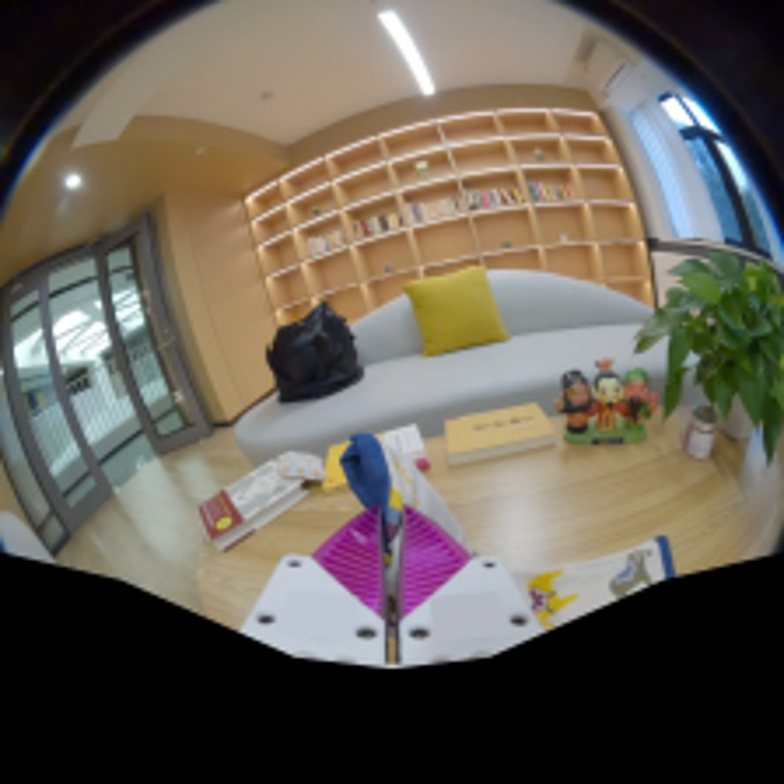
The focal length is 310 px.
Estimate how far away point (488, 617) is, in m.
0.065
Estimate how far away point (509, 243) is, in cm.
242.2
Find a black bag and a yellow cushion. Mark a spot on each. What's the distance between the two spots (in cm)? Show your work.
Black bag: at (313, 358), depth ≈ 114.2 cm
Yellow cushion: at (456, 313), depth ≈ 133.9 cm
Offset across the image ≈ 63.6 cm
Depth offset = 133.9 - 114.2 = 19.7 cm
Straight-line distance = √(offset across the image² + depth offset²) = √(63.6² + 19.7²) = 66.6 cm
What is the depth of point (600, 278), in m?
2.233
